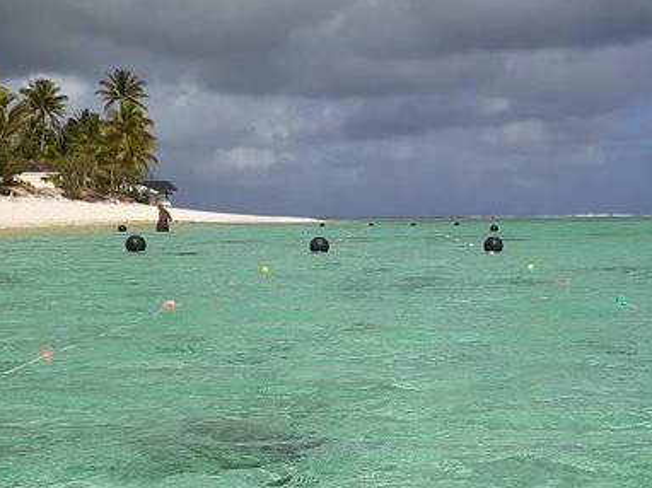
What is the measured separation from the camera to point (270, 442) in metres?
8.27

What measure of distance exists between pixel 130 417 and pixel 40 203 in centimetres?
7470

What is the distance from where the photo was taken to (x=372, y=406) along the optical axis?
9.76 meters

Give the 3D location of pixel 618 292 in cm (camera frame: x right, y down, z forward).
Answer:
(660, 107, 2253)

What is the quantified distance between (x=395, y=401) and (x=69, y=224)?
60308mm

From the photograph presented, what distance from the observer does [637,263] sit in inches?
1394

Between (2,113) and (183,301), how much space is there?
68026 mm

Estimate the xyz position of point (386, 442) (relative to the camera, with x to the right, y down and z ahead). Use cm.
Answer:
(49, 161, 820)

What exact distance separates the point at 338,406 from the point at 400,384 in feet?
4.60

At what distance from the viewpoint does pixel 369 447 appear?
8013 millimetres

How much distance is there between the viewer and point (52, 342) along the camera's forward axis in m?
14.8

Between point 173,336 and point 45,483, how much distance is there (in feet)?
26.8

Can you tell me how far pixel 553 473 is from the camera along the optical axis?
7.06 metres

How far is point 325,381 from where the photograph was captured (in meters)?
11.3

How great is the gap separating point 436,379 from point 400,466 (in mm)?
3968

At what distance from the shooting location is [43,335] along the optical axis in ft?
51.1

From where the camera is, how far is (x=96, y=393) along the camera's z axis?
10754 millimetres

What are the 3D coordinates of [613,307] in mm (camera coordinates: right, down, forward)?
(5452, 1196, 18933)
